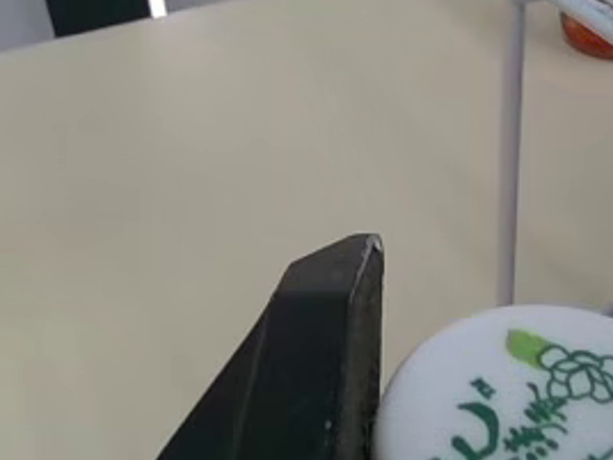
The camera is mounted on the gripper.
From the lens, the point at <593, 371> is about 7.8 cm away.
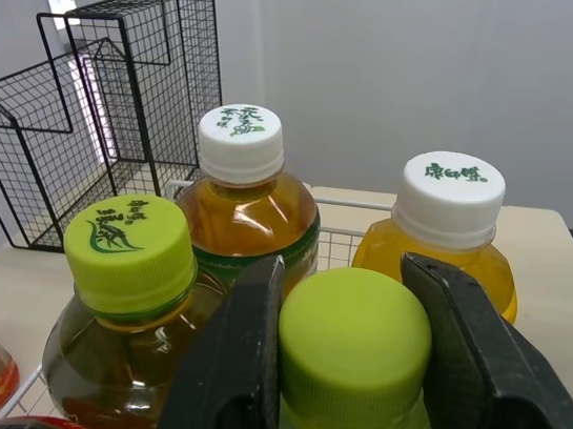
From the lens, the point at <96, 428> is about 12.9 cm away.
